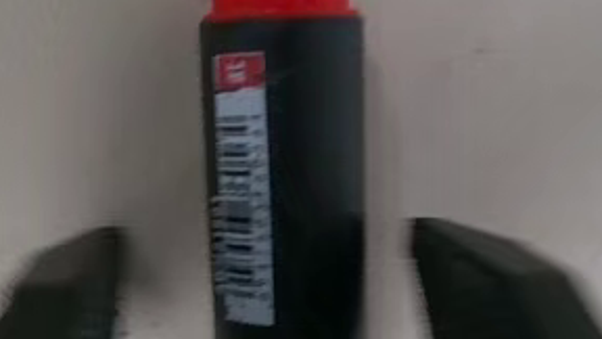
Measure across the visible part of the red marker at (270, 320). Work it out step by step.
True size ~ 1.6 cm
Opposite edges: (215, 321), (362, 320)
Size in pixels = sqrt((362 - 215)**2 + (321 - 320)**2) = 147 px
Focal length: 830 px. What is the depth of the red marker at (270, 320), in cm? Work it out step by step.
Depth = focal length * true size / size in pixels = 830 * 1.6 / 147 = 9.0 cm
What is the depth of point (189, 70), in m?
0.099
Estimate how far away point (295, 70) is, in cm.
8.6
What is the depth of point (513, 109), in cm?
10.3
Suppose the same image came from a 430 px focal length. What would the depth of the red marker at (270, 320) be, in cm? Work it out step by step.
Depth = focal length * true size / size in pixels = 430 * 1.6 / 147 = 4.7 cm
